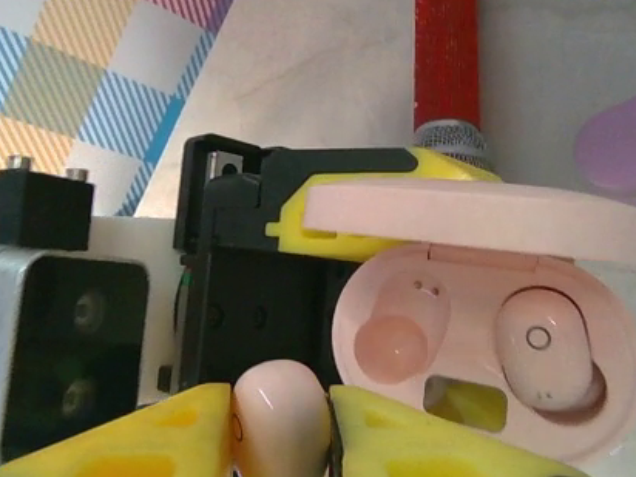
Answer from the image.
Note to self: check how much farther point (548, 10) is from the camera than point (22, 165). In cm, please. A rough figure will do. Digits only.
24
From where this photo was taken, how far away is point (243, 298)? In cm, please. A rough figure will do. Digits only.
17
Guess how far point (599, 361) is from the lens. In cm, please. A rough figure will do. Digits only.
11
